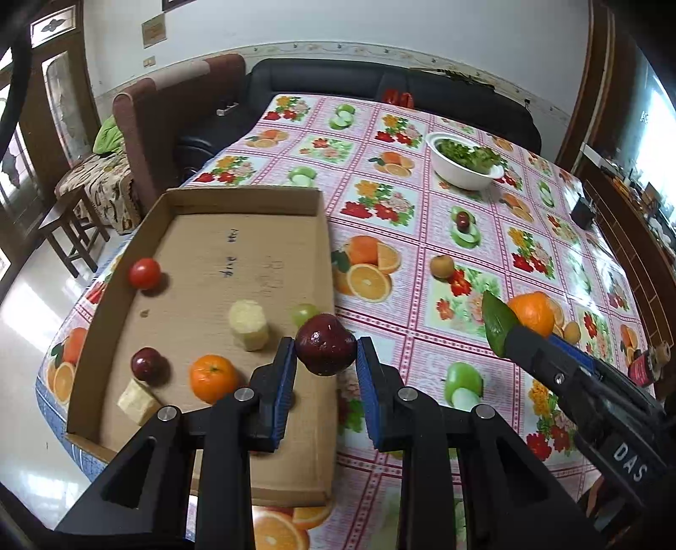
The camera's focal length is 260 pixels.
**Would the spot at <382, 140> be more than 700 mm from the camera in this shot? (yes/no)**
No.

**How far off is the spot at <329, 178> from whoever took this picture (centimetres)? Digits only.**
37.4

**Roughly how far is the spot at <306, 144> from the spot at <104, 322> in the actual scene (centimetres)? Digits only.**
43.1

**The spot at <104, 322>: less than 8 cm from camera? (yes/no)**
No.

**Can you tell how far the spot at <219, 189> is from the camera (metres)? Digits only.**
0.285

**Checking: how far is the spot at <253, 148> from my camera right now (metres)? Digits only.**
0.427

